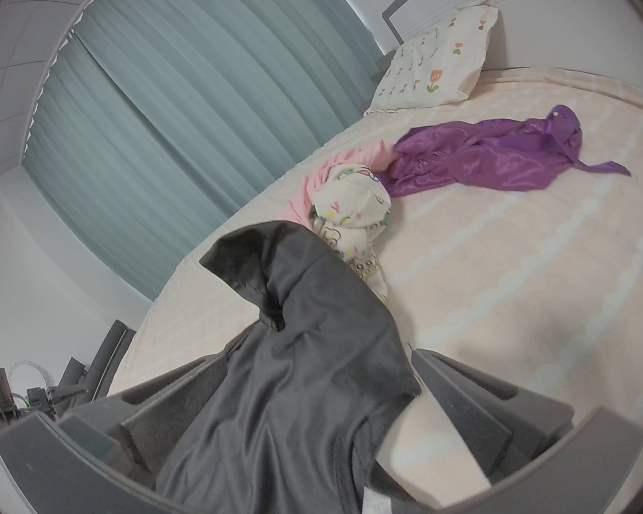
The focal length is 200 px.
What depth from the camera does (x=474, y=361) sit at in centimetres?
11.9

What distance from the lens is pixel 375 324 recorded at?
5.94 inches

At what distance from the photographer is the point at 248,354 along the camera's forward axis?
0.237 m

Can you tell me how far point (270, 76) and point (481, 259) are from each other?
1.519 meters

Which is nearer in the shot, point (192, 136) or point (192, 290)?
point (192, 290)

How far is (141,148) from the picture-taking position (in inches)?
43.75

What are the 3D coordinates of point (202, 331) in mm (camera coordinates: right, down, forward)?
(-261, 166, 392)

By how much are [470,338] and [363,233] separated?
14.7 centimetres

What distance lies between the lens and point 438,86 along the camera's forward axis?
0.424 meters

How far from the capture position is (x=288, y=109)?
3.806 ft

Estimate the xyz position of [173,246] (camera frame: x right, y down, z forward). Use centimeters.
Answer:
(-143.0, -10.3, 167.8)

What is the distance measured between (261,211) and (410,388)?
2.517 ft

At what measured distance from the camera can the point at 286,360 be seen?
0.630 ft

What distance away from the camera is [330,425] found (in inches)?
5.33

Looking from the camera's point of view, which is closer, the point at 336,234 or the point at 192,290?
the point at 336,234

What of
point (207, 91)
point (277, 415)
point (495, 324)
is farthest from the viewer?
point (207, 91)

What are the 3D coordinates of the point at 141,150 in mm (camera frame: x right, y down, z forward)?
(-1405, -831, 1123)

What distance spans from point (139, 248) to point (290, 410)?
2368 mm

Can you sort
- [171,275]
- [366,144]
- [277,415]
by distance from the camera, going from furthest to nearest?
[171,275] → [366,144] → [277,415]

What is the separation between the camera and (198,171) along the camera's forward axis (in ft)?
4.315

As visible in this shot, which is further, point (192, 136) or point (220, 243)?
point (192, 136)

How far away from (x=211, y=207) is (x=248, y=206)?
64.6 cm

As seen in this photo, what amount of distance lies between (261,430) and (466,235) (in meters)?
0.298
